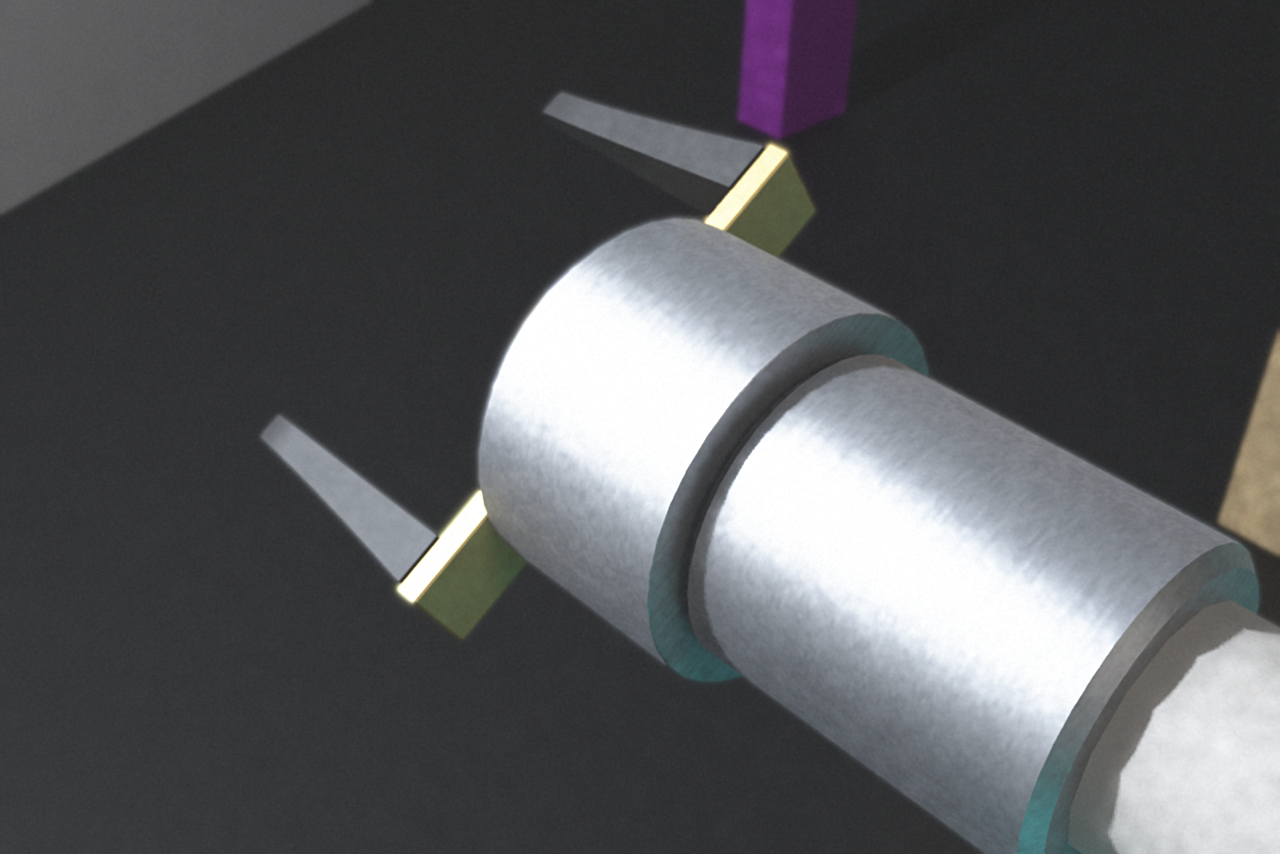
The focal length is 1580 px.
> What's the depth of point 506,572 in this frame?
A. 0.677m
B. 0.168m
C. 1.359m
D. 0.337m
D
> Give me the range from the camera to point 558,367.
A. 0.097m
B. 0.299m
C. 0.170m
B
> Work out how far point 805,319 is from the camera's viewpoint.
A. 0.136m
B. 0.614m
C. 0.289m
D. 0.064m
C
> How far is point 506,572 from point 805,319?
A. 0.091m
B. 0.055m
A
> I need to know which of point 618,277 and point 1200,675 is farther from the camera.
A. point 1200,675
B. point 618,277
B
